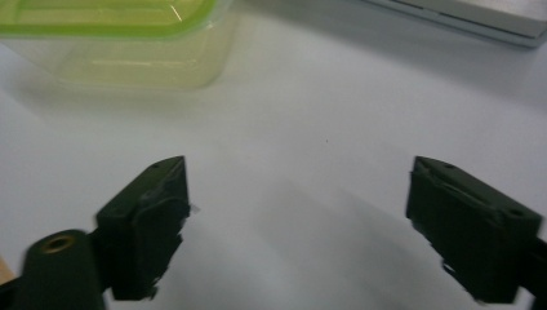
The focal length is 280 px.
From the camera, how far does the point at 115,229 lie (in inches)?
2.48

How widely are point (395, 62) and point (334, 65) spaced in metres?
0.035

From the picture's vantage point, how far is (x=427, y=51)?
164 mm

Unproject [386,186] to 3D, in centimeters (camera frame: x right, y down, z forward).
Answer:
(5.3, 1.5, 13.0)

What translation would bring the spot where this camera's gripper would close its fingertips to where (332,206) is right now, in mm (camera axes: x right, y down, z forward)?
(18, 17, 16)

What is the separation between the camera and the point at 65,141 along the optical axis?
0.551 ft

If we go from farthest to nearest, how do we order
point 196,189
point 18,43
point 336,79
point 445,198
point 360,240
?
1. point 18,43
2. point 336,79
3. point 196,189
4. point 360,240
5. point 445,198

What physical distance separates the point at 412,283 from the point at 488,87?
0.365 feet

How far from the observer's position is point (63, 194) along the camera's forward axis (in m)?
0.150

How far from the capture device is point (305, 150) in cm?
14.4

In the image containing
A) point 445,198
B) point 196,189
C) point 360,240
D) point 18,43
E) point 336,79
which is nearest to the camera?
point 445,198

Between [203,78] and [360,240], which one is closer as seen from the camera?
[360,240]

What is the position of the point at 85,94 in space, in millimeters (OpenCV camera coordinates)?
(-124, -40, 184)

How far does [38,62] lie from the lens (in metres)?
0.208

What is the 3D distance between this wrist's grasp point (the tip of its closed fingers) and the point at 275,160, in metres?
0.032

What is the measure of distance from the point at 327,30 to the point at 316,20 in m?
0.013

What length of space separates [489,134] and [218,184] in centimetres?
13.5

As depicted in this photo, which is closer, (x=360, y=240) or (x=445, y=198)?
(x=445, y=198)

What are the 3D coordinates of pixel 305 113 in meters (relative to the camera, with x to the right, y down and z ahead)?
(0.018, -0.023, 0.155)

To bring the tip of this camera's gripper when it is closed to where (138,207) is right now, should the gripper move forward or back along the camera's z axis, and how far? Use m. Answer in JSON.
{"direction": "back", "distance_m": 0.045}

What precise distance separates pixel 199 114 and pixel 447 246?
0.444ft

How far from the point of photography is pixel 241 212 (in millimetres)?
133

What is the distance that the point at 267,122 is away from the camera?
0.509 ft

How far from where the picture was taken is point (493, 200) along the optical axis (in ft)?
0.210

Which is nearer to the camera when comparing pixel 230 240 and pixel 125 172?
pixel 230 240

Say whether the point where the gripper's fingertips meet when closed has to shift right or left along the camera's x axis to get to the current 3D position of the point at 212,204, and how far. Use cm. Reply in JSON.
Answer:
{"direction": "left", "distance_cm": 3.8}

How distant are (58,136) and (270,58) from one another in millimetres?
139
